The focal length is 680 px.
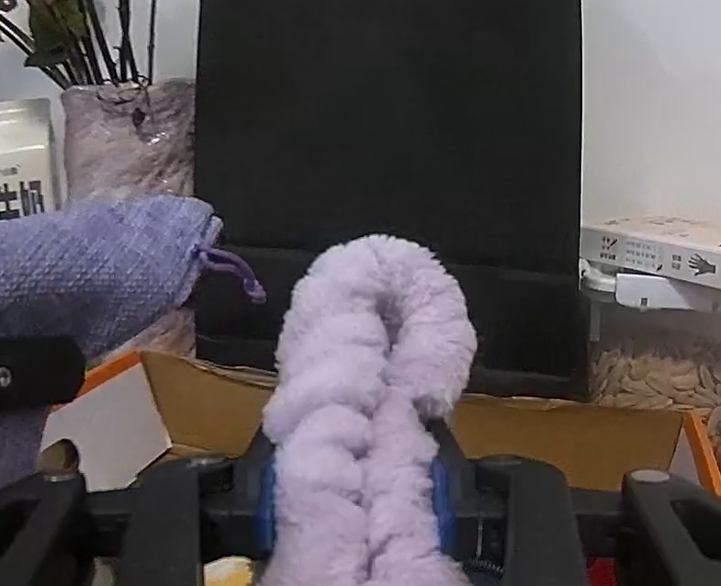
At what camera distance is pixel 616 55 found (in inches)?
17.55

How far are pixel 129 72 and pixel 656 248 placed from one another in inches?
14.36

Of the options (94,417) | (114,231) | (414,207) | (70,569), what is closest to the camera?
(70,569)

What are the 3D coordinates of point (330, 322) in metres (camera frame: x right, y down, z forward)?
(-0.006, 0.006, 0.134)

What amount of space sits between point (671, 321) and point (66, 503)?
37.8 centimetres

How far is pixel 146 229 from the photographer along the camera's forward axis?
0.680 ft

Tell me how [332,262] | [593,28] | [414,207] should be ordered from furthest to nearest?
[593,28] > [414,207] > [332,262]

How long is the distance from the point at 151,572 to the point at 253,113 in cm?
39.4

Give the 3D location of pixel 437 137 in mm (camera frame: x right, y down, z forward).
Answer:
(45, -91, 391)

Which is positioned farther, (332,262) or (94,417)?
(94,417)

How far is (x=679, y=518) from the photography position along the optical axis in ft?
0.249

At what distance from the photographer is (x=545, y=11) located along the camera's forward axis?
34.4 cm

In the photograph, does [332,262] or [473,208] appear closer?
[332,262]

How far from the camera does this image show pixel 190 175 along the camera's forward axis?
478 millimetres

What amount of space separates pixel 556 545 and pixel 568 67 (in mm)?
325

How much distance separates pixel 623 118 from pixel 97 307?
0.400 meters

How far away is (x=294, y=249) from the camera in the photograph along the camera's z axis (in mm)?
442

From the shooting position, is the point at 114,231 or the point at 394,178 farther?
the point at 394,178

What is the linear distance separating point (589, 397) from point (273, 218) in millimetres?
234

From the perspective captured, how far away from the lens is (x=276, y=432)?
0.123 metres

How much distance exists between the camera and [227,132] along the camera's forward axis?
439 millimetres

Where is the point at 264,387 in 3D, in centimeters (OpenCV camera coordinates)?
(-5.6, 5.5, 39.6)

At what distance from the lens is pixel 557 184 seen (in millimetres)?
367
